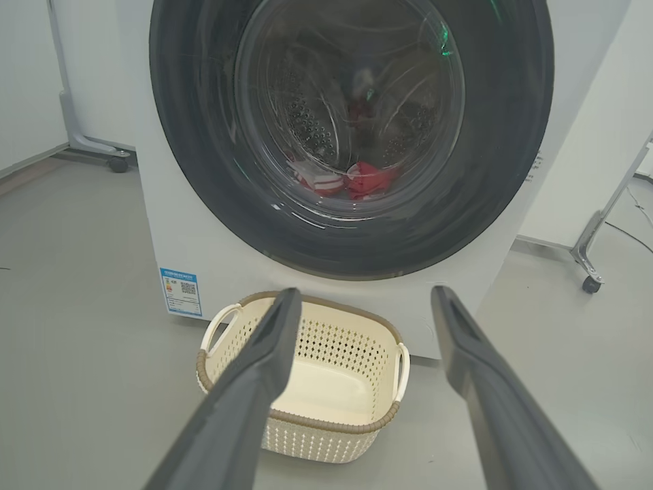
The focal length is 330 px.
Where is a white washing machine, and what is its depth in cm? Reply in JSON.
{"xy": [343, 148], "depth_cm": 51.0}
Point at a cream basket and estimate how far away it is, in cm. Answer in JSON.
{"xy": [337, 403], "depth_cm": 55.6}
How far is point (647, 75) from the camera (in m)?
0.830
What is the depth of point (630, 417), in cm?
67.8
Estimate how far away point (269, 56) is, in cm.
41.4
